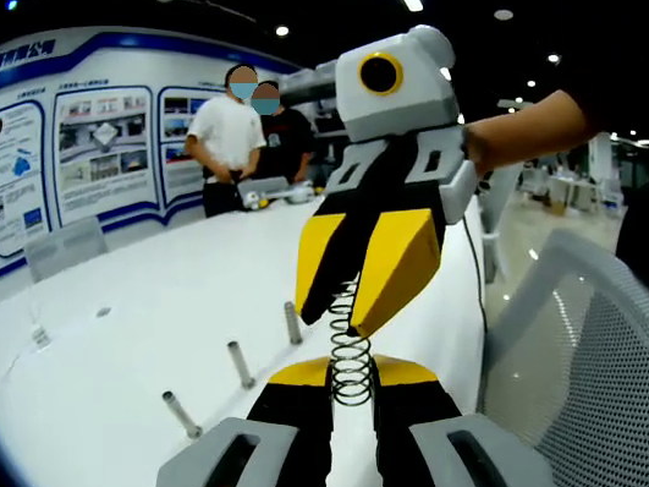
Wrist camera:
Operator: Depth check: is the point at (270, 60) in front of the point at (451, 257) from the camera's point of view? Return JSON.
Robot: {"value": false}
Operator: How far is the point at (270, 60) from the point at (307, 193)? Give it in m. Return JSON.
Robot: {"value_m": 2.566}
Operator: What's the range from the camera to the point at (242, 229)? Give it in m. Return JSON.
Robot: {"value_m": 0.927}
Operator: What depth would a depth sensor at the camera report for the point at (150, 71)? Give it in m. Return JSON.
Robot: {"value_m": 1.530}
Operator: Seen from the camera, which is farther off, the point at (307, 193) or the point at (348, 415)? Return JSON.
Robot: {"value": "point at (307, 193)"}
